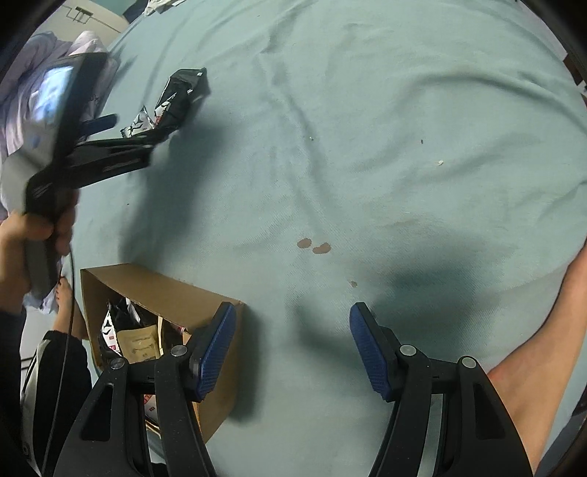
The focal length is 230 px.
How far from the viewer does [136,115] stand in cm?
27.1

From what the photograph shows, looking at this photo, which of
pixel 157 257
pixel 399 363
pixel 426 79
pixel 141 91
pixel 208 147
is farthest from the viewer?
pixel 141 91

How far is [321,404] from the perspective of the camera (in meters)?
0.181

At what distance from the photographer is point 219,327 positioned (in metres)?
0.097

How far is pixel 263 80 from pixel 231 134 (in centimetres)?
7.0

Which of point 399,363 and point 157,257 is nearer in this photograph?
point 399,363

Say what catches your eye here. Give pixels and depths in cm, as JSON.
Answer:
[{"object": "brown cardboard box", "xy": [164, 292], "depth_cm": 18.0}]

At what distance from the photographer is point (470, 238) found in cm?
13.6

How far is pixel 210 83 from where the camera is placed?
0.216 meters

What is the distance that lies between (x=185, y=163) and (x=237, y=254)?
0.126m

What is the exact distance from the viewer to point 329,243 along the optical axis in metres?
0.176

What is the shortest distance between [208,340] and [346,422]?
0.184 meters

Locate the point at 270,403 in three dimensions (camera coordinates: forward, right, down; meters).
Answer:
(0.198, -0.024, 0.164)

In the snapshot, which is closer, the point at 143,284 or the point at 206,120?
the point at 143,284

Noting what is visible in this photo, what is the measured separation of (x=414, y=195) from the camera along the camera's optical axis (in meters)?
0.152

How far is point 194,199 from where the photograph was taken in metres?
0.219

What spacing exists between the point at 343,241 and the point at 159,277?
19.9 cm

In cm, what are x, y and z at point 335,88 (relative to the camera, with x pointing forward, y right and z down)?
(16.8, 3.9, -14.7)
